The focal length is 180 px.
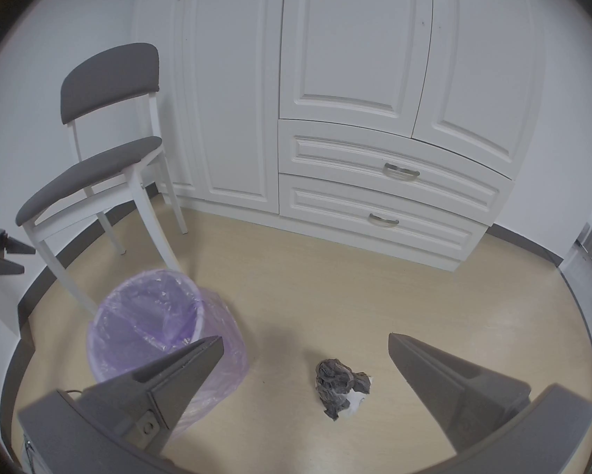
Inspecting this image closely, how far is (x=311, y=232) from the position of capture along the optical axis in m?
0.759

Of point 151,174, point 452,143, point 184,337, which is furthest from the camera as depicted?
point 151,174

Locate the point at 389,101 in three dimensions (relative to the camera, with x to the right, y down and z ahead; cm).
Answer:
(24.7, -37.0, 38.8)

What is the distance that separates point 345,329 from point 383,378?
0.542ft

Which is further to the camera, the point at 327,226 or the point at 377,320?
the point at 327,226

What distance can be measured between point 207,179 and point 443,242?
1008 mm

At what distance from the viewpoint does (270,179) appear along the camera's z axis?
0.661m

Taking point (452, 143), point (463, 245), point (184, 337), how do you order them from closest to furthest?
point (184, 337) < point (452, 143) < point (463, 245)

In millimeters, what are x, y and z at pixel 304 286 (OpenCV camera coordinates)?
(26, 161, 574)

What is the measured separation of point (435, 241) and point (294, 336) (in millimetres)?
594

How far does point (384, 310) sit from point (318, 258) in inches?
11.55

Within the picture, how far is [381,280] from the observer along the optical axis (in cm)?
59.5

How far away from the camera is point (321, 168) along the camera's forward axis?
570 mm

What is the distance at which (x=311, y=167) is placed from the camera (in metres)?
0.578

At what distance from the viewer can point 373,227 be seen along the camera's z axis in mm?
635

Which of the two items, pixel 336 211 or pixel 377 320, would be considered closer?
pixel 377 320

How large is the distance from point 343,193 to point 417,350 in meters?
0.583

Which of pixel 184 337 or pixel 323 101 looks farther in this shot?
pixel 323 101

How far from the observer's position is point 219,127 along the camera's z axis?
58.8 centimetres

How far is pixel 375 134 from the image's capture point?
449 mm

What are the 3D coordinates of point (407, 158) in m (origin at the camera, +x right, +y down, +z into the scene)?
(0.322, -0.235, 0.453)

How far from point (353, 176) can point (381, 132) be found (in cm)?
15.9

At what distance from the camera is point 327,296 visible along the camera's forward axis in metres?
0.544
